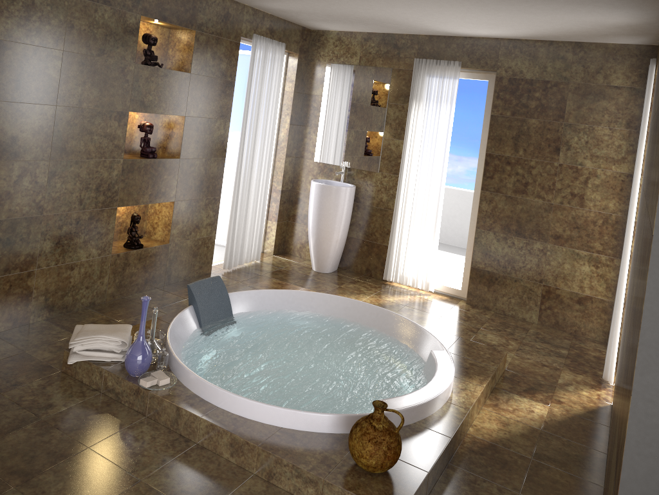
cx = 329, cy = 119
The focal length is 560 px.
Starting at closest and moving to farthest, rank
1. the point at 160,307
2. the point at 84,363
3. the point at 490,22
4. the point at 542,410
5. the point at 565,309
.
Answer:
the point at 84,363 → the point at 542,410 → the point at 160,307 → the point at 490,22 → the point at 565,309

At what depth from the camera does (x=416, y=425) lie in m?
2.76

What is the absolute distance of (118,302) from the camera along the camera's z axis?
4156mm

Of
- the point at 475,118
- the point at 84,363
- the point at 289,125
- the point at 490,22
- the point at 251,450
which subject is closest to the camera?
the point at 251,450

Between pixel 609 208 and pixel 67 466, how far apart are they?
422cm

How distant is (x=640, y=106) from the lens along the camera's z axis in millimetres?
4597

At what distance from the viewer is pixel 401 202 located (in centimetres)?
555

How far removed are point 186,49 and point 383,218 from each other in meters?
2.56

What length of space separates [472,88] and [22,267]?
716 inches

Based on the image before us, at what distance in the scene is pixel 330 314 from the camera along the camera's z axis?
423cm

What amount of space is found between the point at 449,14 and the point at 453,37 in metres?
1.02

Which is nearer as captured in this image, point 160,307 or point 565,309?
point 160,307

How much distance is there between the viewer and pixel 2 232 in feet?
11.1

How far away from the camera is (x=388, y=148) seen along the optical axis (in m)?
5.66

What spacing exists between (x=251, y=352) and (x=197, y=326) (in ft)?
1.53

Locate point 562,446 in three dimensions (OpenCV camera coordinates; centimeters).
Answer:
(125, 174, 297)

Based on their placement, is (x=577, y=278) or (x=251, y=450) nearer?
(x=251, y=450)

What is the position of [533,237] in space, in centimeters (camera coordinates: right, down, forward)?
(182, 105, 494)

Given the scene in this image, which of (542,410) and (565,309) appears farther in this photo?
(565,309)

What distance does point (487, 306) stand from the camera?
16.7 feet

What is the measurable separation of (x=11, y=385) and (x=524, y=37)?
14.8ft

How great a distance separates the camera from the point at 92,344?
2958 millimetres

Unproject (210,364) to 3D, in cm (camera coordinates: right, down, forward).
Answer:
(-68, 141, 321)
